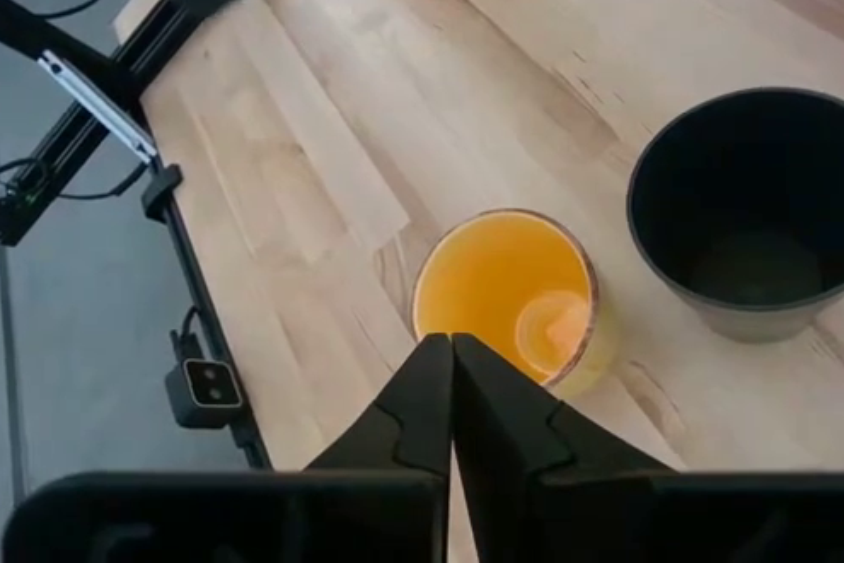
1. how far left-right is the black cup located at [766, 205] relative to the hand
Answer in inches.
Right 6.3 in.
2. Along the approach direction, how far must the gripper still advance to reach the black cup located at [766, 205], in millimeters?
~158 mm.
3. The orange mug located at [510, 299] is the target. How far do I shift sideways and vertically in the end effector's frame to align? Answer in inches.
Right 2.0 in, down 3.0 in.
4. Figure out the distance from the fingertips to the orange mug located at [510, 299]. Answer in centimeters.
~21.9 cm.
